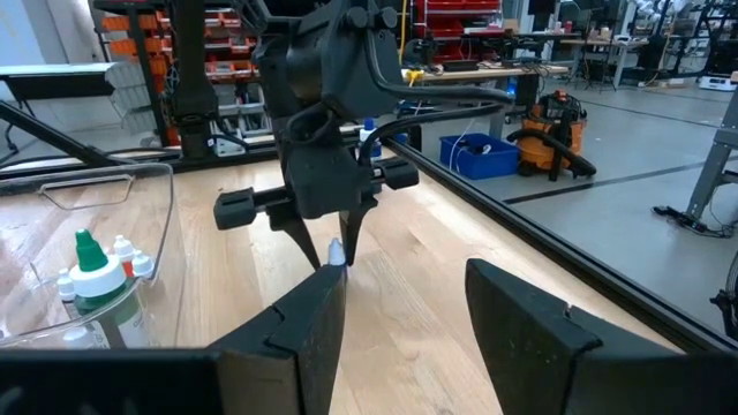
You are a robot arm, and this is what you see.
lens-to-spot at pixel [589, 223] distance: 227.7 centimeters.
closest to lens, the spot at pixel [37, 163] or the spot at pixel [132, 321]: The spot at pixel [132, 321].
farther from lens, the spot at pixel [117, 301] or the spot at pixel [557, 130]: The spot at pixel [557, 130].
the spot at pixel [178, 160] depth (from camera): 67.7 centimeters.
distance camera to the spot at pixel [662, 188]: 270.0 centimeters.
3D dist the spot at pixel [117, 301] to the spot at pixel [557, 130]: 323.3 centimeters.
